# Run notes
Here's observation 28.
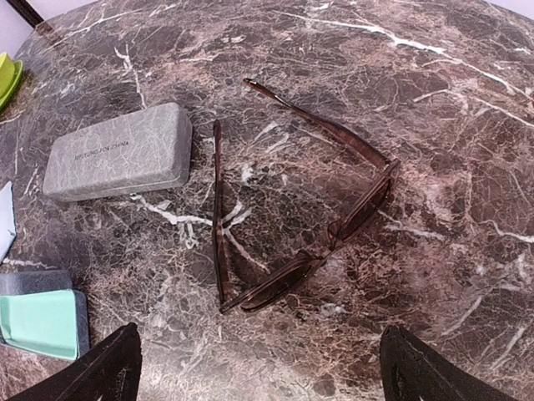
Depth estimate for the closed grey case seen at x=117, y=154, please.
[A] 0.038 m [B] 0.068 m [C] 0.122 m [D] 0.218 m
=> [D]
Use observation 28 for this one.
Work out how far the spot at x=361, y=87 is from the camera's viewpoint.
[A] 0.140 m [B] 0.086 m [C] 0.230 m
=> [C]
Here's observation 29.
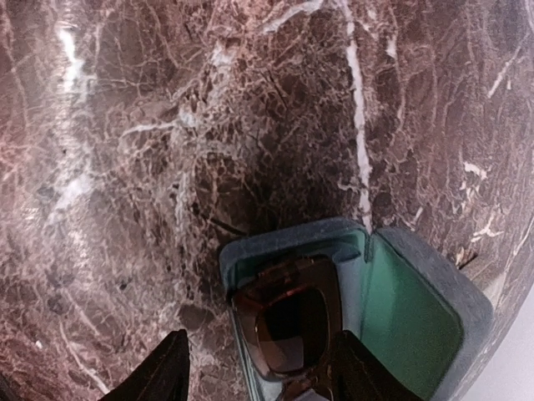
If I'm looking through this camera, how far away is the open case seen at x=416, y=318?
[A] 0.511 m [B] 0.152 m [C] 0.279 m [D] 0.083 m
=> [D]
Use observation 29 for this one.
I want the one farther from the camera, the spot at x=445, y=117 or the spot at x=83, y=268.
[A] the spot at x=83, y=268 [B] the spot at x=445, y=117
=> [B]
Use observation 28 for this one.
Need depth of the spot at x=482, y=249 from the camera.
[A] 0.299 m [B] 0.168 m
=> [B]
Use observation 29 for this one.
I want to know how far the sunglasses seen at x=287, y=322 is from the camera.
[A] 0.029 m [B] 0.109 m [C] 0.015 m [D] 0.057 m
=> [B]
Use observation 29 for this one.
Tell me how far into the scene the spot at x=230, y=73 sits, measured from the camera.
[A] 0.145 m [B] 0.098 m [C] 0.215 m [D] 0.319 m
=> [B]
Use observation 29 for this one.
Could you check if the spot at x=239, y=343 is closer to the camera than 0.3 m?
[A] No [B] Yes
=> [B]
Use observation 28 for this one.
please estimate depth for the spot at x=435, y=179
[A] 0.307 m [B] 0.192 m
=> [B]
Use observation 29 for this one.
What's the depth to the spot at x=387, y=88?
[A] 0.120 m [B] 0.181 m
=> [A]
